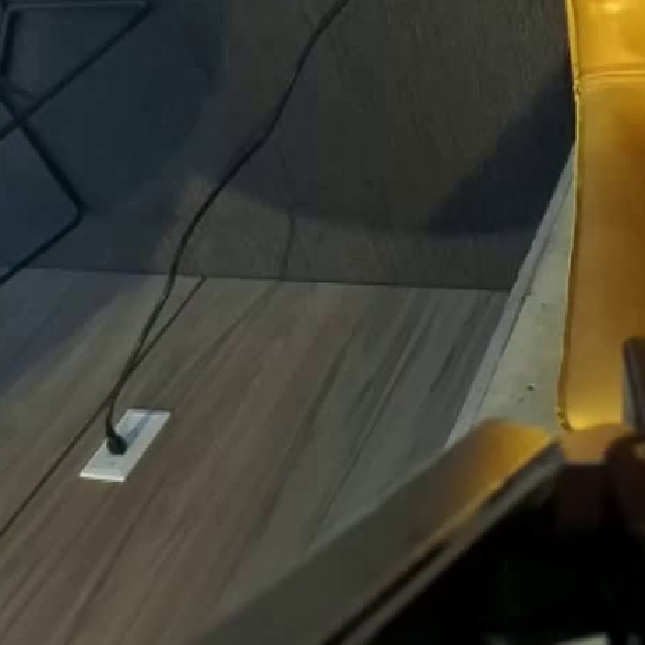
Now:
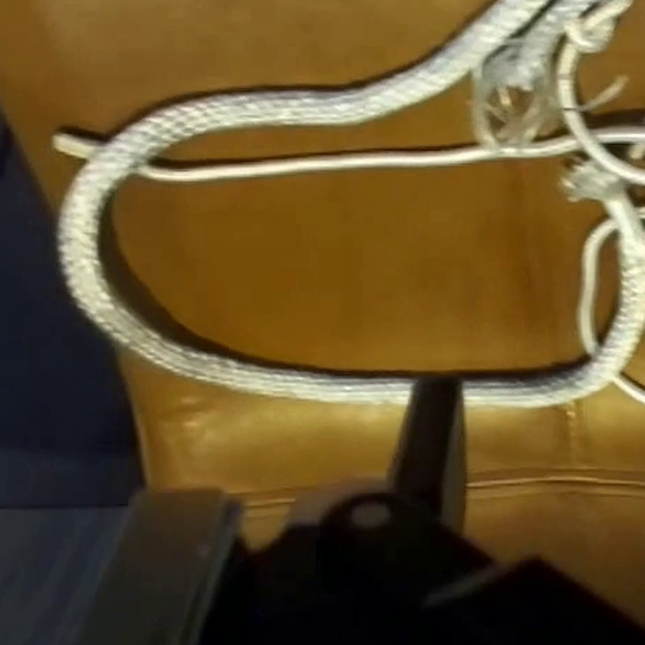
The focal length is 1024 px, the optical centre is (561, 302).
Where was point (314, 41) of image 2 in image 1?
out of view
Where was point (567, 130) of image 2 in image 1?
out of view
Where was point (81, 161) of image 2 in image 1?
out of view
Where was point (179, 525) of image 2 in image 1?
on the gripper
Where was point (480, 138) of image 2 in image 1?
out of view
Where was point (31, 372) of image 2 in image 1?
[379, 155]
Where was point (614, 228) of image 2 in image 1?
out of view
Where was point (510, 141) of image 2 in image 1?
out of view
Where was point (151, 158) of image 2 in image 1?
out of view
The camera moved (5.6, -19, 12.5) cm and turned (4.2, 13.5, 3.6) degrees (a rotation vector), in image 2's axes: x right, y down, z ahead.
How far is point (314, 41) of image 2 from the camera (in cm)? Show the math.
Same point in image 1: out of view, so can't triangulate
Depth by eye ≈ 39.1 cm
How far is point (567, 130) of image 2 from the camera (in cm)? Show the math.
Same point in image 1: out of view, so can't triangulate
Depth by eye ≈ 40.9 cm
